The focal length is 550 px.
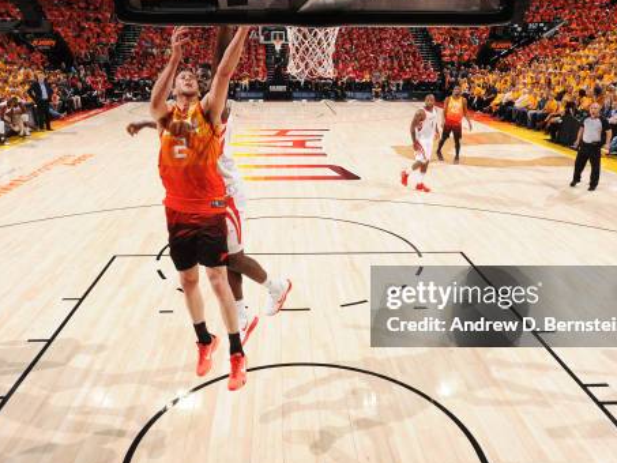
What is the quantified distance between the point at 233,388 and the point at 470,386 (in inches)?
67.9

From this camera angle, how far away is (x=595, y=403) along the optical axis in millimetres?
3910

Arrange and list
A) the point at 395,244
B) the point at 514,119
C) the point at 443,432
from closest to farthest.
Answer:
the point at 443,432
the point at 395,244
the point at 514,119

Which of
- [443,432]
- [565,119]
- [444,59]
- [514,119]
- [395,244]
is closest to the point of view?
[443,432]

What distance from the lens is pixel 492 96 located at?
2056 centimetres

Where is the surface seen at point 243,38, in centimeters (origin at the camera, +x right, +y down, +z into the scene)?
(-38, -113, 319)

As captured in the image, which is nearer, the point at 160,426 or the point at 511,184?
the point at 160,426

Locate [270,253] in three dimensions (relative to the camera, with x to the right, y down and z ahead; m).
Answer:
(-0.46, 0.27, 6.59)

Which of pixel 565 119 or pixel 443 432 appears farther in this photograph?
pixel 565 119

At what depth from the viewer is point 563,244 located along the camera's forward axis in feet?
22.9

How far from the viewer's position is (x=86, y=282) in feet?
19.0

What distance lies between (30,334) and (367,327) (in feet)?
9.59

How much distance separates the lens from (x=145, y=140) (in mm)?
14771

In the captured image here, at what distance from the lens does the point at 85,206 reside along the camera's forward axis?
8582 millimetres

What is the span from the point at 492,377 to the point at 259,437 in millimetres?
1840

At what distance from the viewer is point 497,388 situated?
13.4ft

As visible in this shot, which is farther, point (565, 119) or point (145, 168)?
point (565, 119)

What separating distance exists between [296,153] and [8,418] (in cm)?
991

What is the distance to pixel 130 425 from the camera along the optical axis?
11.9ft

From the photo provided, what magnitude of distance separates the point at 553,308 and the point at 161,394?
3666mm

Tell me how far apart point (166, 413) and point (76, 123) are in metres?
16.6

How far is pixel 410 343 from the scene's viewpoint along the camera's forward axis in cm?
467

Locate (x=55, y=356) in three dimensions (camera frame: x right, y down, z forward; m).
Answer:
(-2.04, 1.00, 4.42)
